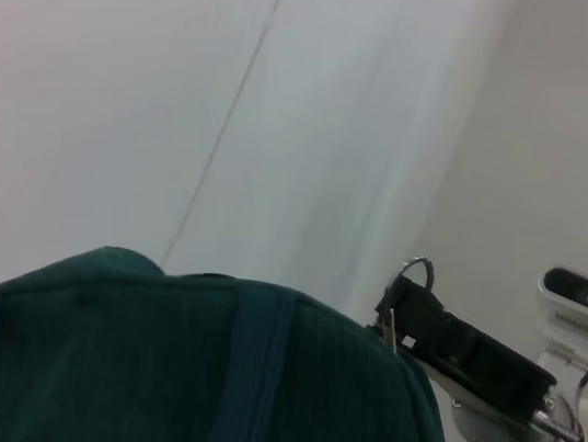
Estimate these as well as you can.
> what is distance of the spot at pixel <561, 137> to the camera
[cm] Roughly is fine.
The depth is 154 centimeters.
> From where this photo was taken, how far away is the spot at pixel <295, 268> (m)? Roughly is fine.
I'd estimate 1.03 meters.
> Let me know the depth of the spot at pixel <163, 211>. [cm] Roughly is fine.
Roughly 68 centimeters from the viewpoint.
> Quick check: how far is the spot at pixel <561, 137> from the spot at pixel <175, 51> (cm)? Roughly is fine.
It's about 117 centimeters.
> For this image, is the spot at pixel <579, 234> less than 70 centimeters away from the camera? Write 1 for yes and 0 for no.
0
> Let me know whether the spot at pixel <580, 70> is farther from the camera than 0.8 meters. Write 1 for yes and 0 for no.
1
